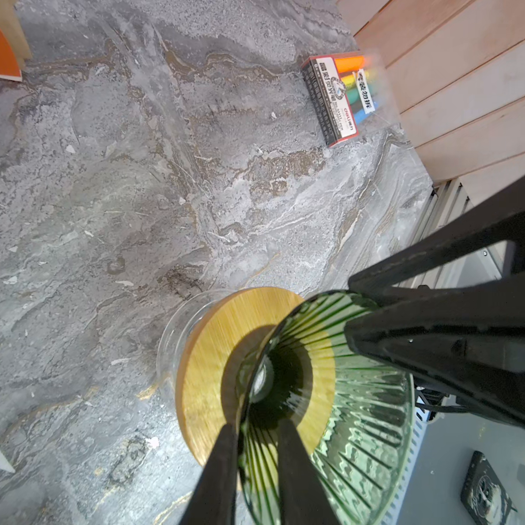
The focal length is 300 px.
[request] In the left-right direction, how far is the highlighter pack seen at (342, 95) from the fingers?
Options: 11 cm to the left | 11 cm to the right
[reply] 11 cm to the right
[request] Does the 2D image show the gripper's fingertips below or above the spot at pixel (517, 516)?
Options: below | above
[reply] above
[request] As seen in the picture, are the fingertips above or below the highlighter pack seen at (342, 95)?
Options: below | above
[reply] below
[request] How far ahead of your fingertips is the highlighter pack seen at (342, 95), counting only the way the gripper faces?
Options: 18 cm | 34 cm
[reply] 34 cm
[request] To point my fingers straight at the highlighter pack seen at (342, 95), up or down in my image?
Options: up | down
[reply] up
